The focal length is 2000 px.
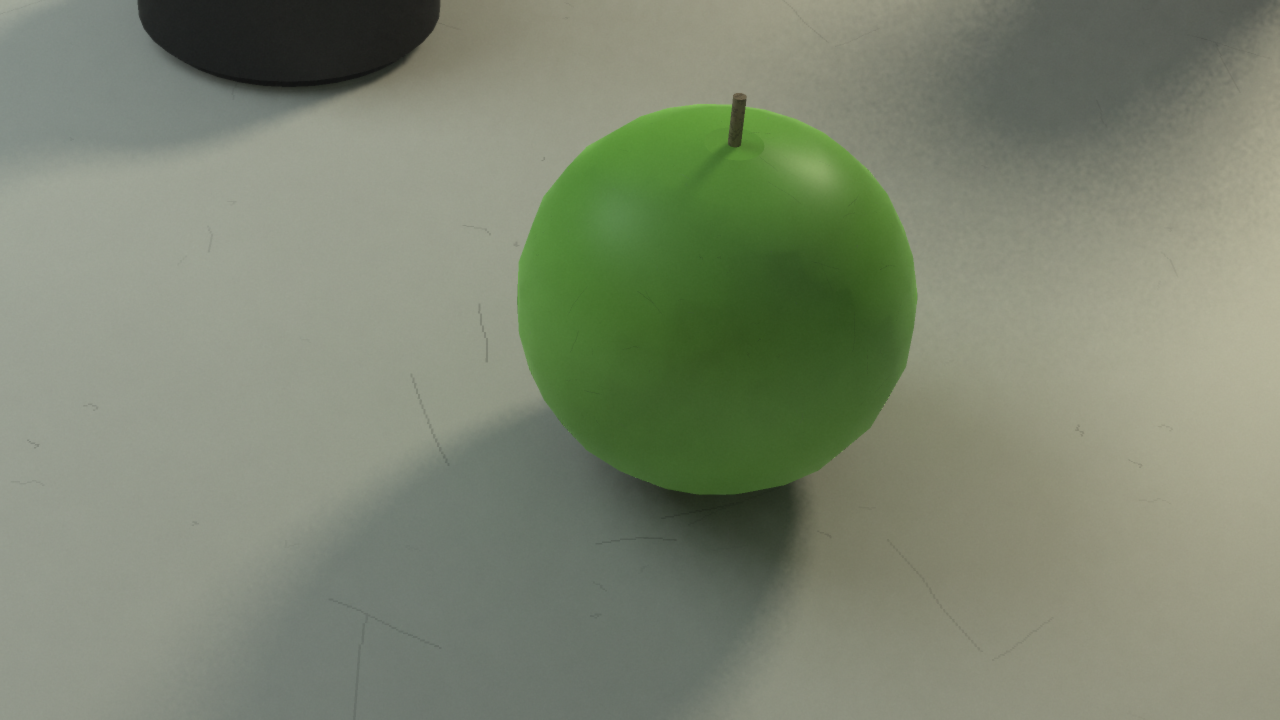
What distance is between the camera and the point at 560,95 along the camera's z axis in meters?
0.518

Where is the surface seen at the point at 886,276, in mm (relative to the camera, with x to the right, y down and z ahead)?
(46, -15, 370)

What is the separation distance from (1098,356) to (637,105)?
0.460 feet

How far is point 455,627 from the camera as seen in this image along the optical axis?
369mm

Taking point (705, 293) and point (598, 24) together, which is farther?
point (598, 24)

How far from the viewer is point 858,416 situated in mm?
374

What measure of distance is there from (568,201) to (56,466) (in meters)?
0.116

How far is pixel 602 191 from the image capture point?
0.368m

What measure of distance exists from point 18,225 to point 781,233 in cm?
19.4

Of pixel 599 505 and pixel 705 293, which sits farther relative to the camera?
pixel 599 505

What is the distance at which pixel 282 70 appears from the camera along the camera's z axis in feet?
1.653

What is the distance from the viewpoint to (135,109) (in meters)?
0.498

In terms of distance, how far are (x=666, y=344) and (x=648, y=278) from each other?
0.48 inches

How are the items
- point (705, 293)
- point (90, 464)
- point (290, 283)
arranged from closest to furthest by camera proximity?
point (705, 293) < point (90, 464) < point (290, 283)

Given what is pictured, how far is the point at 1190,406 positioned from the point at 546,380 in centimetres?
14.9

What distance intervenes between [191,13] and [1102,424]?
9.61 inches

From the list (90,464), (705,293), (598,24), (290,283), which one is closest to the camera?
(705,293)

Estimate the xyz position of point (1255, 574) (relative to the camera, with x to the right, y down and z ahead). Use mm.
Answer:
(122, 42, 395)

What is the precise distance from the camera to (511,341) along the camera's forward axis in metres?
0.436

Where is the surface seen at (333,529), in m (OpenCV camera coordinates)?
(-0.059, 0.033, 0.387)

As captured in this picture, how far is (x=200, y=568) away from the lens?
37.6 centimetres

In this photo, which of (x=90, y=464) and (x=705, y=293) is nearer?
(x=705, y=293)

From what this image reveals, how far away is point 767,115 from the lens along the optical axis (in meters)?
0.384
